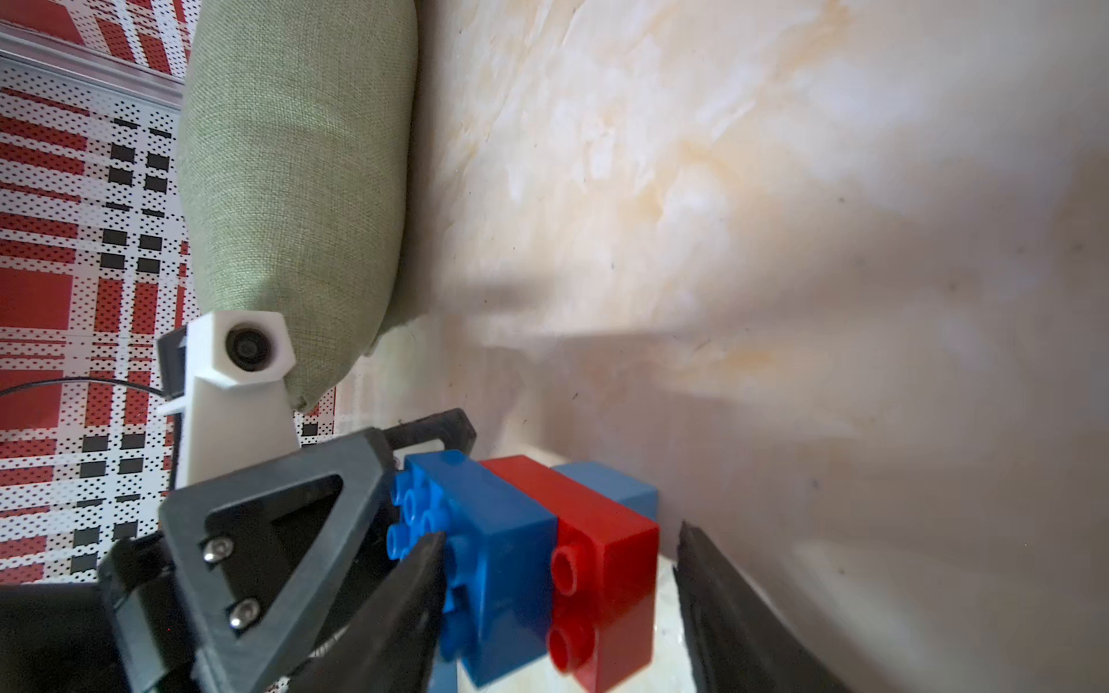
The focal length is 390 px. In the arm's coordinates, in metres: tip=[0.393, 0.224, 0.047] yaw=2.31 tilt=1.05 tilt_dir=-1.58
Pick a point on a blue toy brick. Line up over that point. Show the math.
Blue toy brick: pixel (641, 496)
Spot straight below the gripper: (560, 562)
Offset right in the image ≈ -0.003 m
Offset up in the image ≈ 0.011 m
Image right, in the arm's axes = (cos(yaw), sin(yaw)) = (cos(2.31), sin(2.31)) = (-0.674, 0.739)
Image up, in the arm's axes = (-sin(yaw), cos(yaw)) = (-0.739, -0.674)
Move = offset right * image right + offset up * image up = -0.003 * (-0.674, 0.739) + 0.011 * (-0.739, -0.674) = (-0.006, -0.010) m
Goal = tip + move = (0.393, 0.224) + (-0.006, -0.010) = (0.387, 0.214) m
Distance to move = sqrt((-0.006)^2 + (-0.010)^2) = 0.012 m
Already lined up (within 0.02 m)? 0.012 < 0.02, so yes
